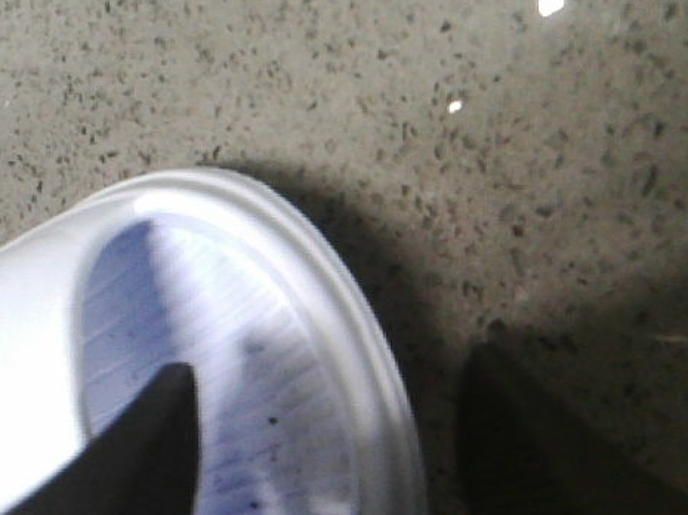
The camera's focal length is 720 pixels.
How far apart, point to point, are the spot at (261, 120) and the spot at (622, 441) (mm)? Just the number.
95
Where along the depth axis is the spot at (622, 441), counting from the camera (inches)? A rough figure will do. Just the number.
5
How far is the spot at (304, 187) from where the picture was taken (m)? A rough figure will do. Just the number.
0.15
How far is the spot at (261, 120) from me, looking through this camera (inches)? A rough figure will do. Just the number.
6
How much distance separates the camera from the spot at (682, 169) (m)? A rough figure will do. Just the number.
0.12
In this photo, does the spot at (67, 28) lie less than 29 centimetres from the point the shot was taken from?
yes
